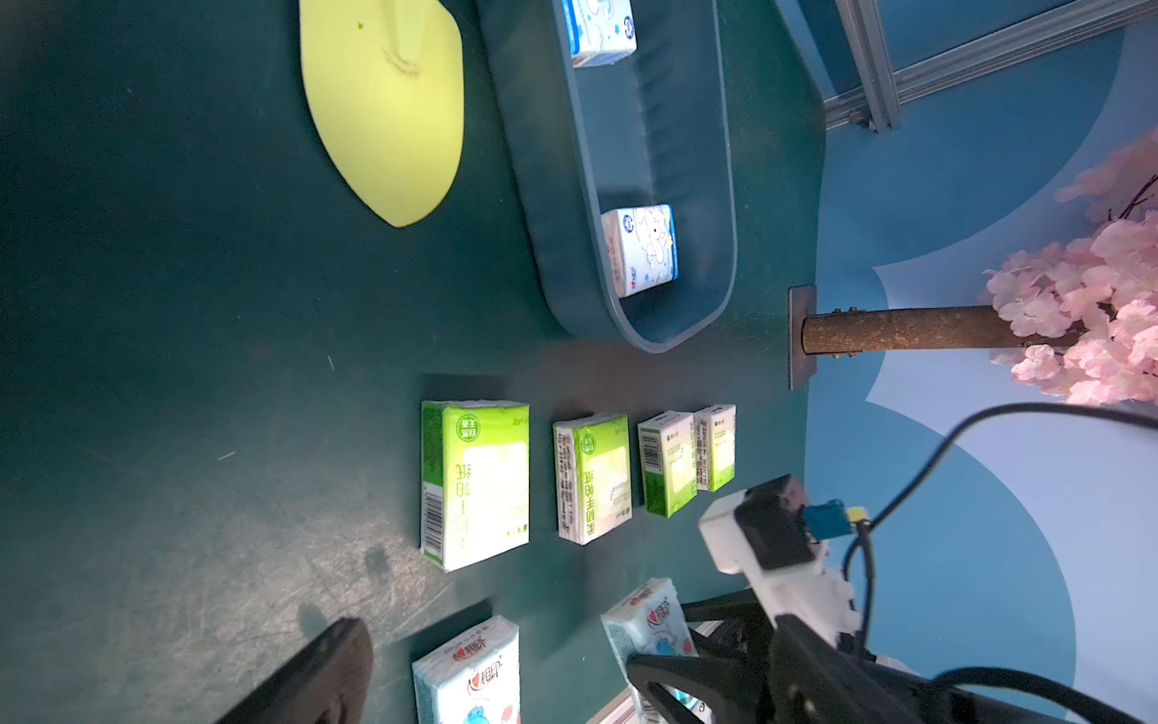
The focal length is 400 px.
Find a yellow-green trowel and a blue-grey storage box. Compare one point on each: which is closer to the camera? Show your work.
Yellow-green trowel: at (388, 107), depth ≈ 17.8 cm
Blue-grey storage box: at (721, 156), depth ≈ 28.1 cm
Depths: 17.8 < 28.1
Closer to the camera: yellow-green trowel
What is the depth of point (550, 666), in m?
0.28
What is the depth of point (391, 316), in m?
0.19
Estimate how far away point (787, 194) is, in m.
0.58
